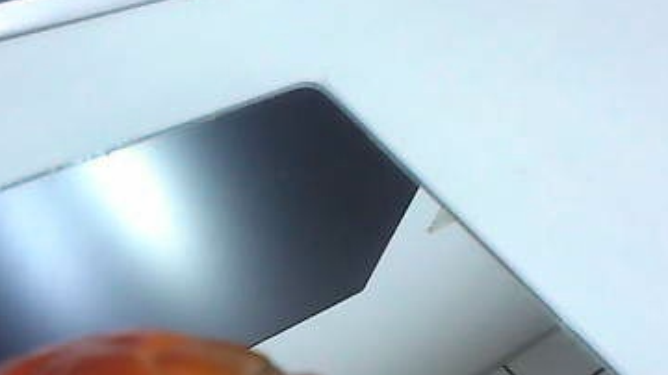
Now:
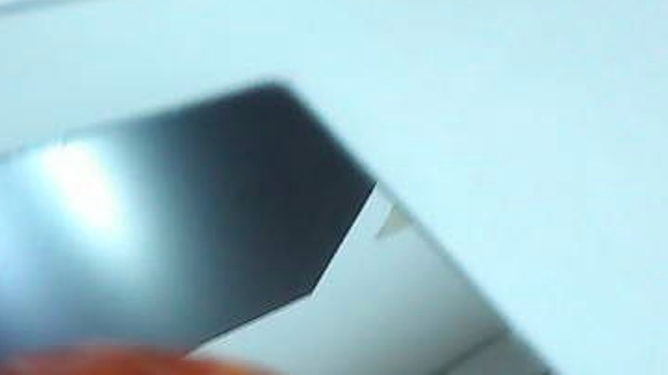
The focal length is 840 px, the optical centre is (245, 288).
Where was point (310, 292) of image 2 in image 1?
[363, 289]
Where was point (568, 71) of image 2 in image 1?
[616, 53]
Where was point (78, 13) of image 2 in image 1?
[116, 28]
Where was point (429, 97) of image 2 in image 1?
[473, 88]
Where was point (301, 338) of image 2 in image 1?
[355, 335]
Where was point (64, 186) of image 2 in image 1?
[110, 196]
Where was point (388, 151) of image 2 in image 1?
[434, 144]
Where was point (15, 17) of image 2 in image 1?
[55, 35]
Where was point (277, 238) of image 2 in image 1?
[325, 236]
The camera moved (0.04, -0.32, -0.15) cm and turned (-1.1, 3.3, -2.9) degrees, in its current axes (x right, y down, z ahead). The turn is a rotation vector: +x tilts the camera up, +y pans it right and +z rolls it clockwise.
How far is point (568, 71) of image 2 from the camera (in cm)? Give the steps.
Match in image 1: (616, 53)
Lens distortion: small
With the camera's turn undone = (616, 53) rotated by (1.1, -3.3, 2.9) degrees = (573, 59)
Parallax in y = 59 - 71 = -12 px
Pixels from centre = 59 - 288 = -229 px
Depth = (focal length * move down - pixels from centre * move ahead) / parallax = (840 * (-0.32) - (-229) * (-0.15)) / (-12) = (-268.8 - 34.35) / (-12) = -303.15 / (-12) = 25.3 cm
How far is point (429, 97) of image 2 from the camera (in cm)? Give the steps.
Match in image 1: (473, 88)
Lens distortion: small
With the camera's turn undone = (473, 88) rotated by (1.1, -3.3, 2.9) degrees = (433, 84)
Parallax in y = 84 - 97 = -13 px
Pixels from centre = 84 - 288 = -204 px
Depth = (focal length * move down - pixels from centre * move ahead) / parallax = (840 * (-0.32) - (-204) * (-0.15)) / (-13) = (-268.8 - 30.6) / (-13) = -299.4 / (-13) = 23.0 cm
